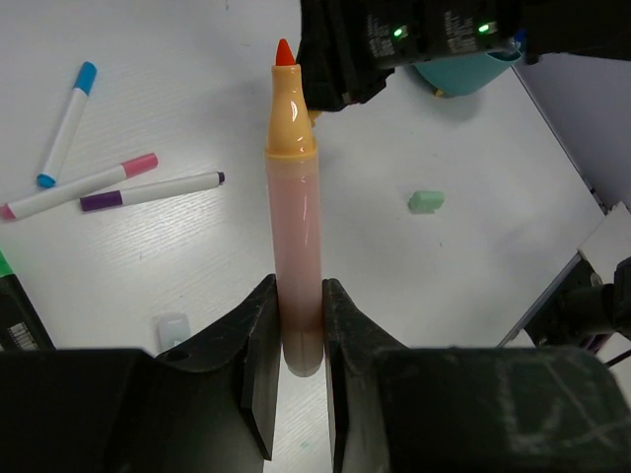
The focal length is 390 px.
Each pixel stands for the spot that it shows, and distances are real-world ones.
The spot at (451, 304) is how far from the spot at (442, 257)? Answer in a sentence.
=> The straight-line distance between the spot at (442, 257) and the spot at (451, 304) is 5.7 centimetres.
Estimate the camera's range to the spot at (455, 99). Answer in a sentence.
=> Looking through the camera, the spot at (455, 99) is about 57.0 centimetres away.
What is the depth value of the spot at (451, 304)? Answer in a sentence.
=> From where the picture was taken, the spot at (451, 304) is about 45.3 centimetres away.
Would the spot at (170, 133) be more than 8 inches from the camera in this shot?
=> Yes
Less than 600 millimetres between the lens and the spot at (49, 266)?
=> Yes
